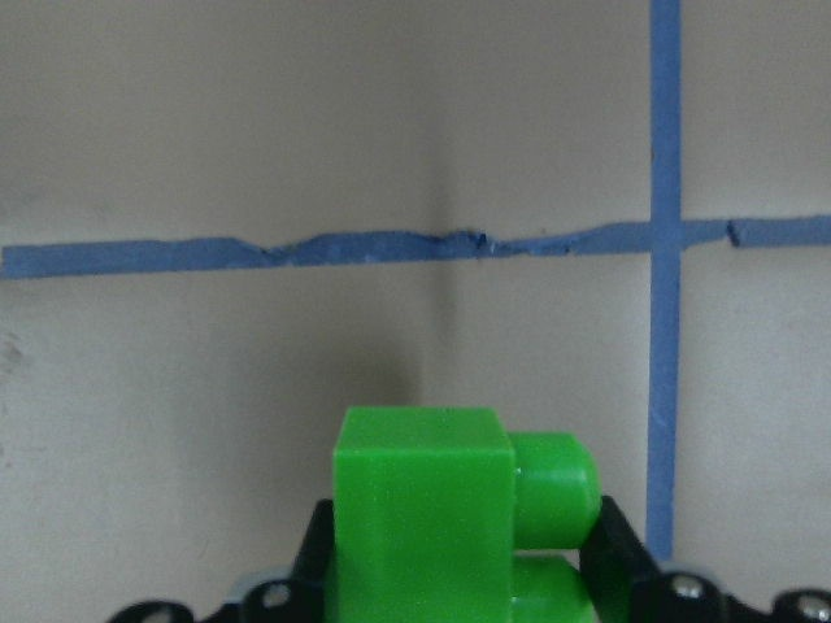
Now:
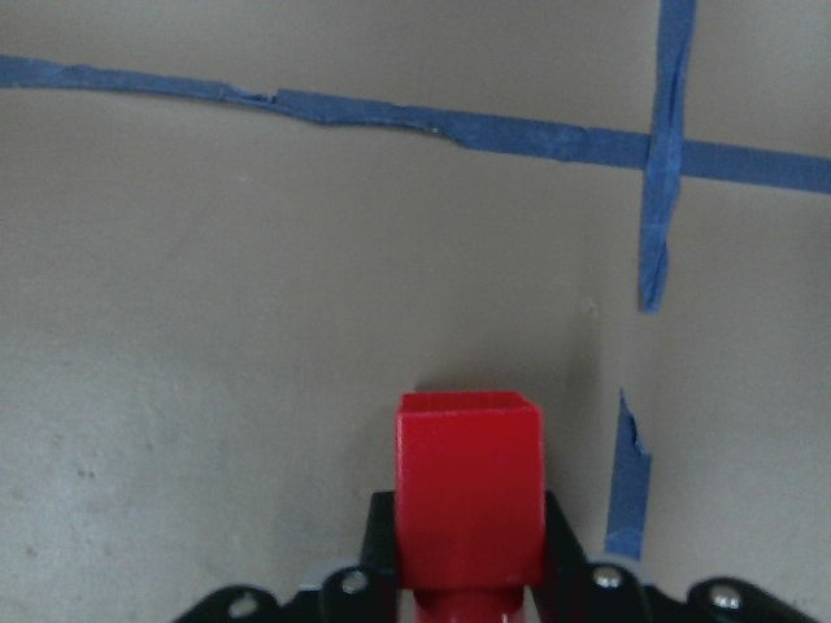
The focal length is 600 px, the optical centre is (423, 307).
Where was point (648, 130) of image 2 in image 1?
out of view
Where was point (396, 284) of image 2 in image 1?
out of view
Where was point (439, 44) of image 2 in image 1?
out of view
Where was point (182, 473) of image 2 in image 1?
out of view
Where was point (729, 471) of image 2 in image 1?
out of view
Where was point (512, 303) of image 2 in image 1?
out of view
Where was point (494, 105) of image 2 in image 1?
out of view
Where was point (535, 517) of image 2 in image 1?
moved
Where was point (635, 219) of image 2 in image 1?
out of view
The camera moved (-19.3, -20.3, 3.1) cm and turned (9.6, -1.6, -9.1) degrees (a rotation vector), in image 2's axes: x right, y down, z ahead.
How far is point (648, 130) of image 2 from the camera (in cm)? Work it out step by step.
Match in image 1: out of view, so can't triangulate
Estimated depth ~ 16.5 cm
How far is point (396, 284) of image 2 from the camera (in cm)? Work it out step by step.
Match in image 1: out of view, so can't triangulate
Estimated depth ~ 16.3 cm
